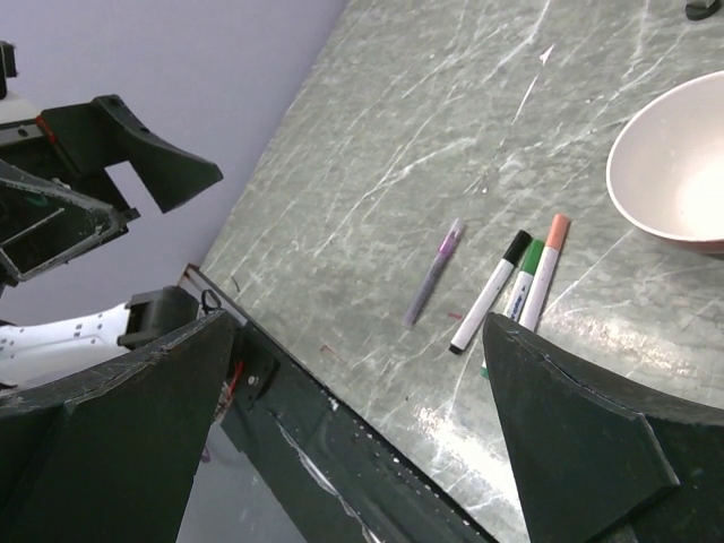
how far r the fingers from the thin purple pen seen at (454, 236) 12 in.
Determine the axial distance between the fingertips and the green pen cap seen at (532, 259). 6 in.
how much left or right till im lined up with the green pen cap seen at (532, 259) 5 in to the right.
